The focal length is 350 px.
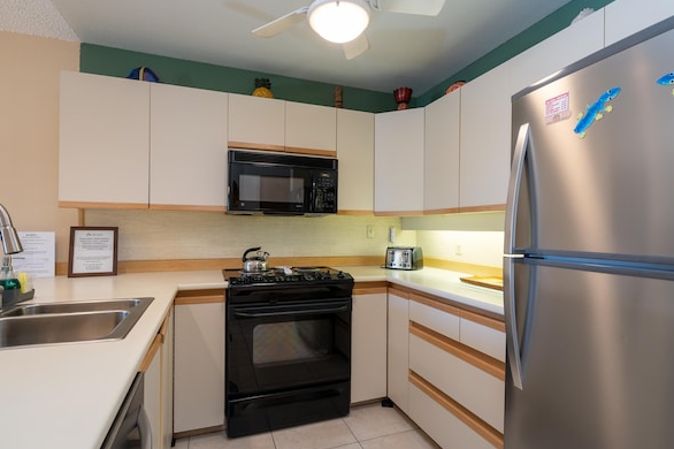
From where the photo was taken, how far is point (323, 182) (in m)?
2.40

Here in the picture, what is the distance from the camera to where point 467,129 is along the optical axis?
2.03 m

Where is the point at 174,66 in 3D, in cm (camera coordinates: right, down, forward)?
(-115, -112, 252)

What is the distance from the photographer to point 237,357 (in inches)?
78.8

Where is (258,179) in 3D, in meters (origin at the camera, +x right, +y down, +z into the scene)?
(-0.51, -0.29, 2.27)

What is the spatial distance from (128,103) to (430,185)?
1984 millimetres

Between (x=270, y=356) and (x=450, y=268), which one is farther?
(x=450, y=268)

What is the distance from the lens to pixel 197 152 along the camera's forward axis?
225cm

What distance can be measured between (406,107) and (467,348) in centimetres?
187

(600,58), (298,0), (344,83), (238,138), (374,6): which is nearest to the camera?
(600,58)

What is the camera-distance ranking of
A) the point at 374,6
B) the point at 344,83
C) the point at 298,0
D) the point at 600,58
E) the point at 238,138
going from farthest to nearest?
the point at 344,83 > the point at 238,138 > the point at 298,0 > the point at 374,6 > the point at 600,58

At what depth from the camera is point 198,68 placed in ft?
8.43

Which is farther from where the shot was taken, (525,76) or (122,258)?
(122,258)

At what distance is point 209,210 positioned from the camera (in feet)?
7.49

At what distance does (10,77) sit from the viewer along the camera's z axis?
86.6 inches

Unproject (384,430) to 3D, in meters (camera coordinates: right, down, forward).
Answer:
(0.29, 1.25, 2.08)

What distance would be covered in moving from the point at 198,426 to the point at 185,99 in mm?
1958

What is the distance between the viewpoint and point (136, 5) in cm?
194

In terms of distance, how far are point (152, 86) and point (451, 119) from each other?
186cm

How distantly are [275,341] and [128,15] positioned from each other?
6.79ft

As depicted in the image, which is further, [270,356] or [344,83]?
[344,83]

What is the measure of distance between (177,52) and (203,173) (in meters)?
0.90

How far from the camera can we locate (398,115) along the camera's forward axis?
2.59m
